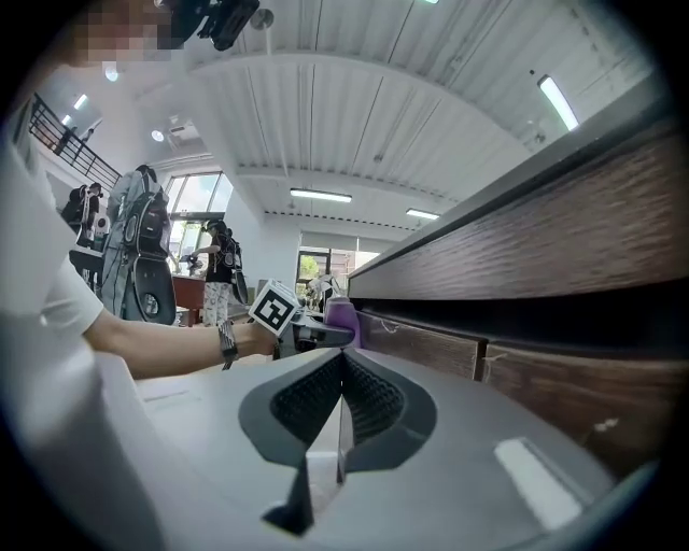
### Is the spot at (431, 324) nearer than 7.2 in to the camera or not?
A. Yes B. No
A

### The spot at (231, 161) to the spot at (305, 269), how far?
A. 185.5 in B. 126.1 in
B

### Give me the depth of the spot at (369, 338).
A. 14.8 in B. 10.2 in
B

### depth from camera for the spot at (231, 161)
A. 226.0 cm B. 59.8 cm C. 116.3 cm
A

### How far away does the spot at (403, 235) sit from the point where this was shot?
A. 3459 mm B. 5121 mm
B

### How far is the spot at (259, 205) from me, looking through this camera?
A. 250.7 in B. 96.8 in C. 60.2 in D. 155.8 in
D

